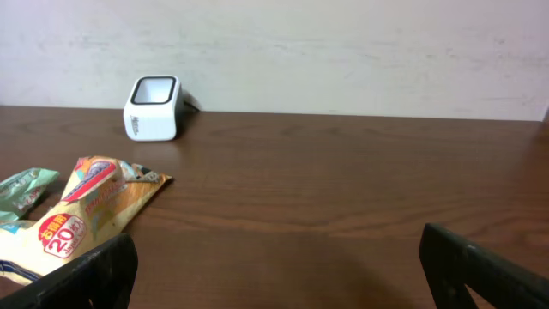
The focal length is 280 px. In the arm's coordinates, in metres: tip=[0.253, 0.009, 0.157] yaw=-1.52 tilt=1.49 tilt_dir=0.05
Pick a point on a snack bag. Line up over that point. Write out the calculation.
Snack bag: pixel (111, 187)
Where the gripper would land: below the image
Error right in the image ≈ -0.179 m
Error up in the image ≈ 0.182 m
Image right, in the arm's axes = (cos(yaw), sin(yaw)) = (cos(-1.52), sin(-1.52)) = (0.051, -0.999)
Image up, in the arm's axes = (-sin(yaw), cos(yaw)) = (0.999, 0.051)
Move = error right * image right + error up * image up = -0.179 * (0.051, -0.999) + 0.182 * (0.999, 0.051) = (0.173, 0.188) m
Goal = tip + move = (0.253, 0.009) + (0.173, 0.188) = (0.426, 0.197) m
Distance to move = sqrt(0.173^2 + 0.188^2) = 0.255 m
Lined up already (within 0.02 m)? 0.255 >= 0.02, so no
